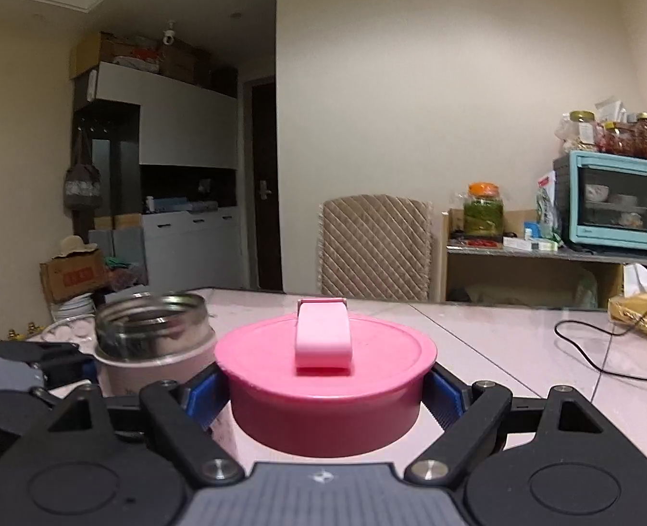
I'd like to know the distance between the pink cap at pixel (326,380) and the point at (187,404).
Around 4.5 centimetres, point to point.
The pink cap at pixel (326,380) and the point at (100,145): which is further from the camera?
That's the point at (100,145).
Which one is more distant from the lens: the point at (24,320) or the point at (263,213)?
The point at (263,213), by depth.
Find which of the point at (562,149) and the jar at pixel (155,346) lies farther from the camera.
It would be the point at (562,149).
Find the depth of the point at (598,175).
I'd estimate 84.3 centimetres.
